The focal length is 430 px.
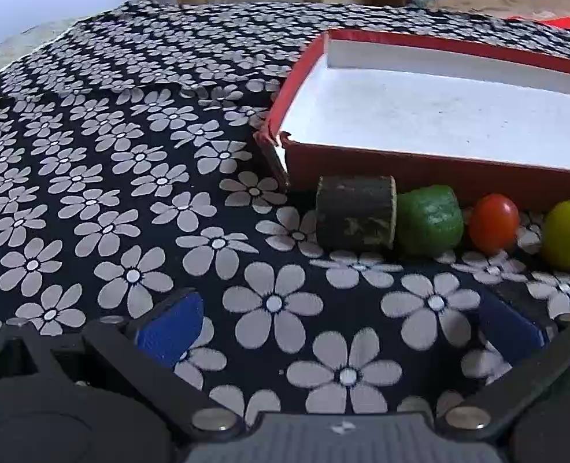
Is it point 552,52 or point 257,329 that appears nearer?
point 257,329

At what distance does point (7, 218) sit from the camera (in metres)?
0.214

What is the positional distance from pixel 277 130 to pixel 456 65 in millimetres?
208

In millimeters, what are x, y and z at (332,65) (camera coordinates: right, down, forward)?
(40, -145, 358)

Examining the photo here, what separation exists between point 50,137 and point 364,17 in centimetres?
45.4

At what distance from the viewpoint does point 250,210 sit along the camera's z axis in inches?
8.72

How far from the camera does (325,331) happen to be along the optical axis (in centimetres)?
15.6

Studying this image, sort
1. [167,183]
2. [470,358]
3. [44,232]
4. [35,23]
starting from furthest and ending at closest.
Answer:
1. [35,23]
2. [167,183]
3. [44,232]
4. [470,358]

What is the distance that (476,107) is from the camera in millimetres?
302

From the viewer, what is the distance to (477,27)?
519 mm

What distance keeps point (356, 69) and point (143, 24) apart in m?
0.362

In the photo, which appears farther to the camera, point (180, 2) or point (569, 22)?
point (569, 22)

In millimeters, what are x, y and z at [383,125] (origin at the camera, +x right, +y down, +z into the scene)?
(67, -72, 283)

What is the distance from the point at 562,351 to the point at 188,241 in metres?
0.159

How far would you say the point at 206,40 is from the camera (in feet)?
1.558

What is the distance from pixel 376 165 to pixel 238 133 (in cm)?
10.9

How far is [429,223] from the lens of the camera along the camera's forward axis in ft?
0.595

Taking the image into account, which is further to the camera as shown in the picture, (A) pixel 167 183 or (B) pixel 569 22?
(B) pixel 569 22

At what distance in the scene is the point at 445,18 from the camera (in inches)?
21.70

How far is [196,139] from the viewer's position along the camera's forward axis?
27.9cm

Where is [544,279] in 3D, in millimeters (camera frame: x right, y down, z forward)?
(112, 24, 164)

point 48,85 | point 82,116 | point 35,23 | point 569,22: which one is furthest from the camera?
point 569,22

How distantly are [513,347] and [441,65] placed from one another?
0.306 meters
